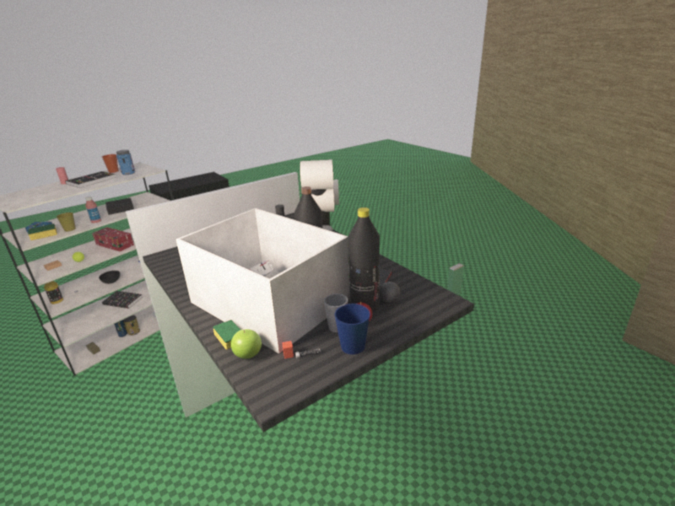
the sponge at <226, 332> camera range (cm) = 113
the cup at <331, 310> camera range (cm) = 112
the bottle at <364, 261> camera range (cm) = 114
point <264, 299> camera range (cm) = 103
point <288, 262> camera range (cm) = 141
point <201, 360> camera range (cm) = 195
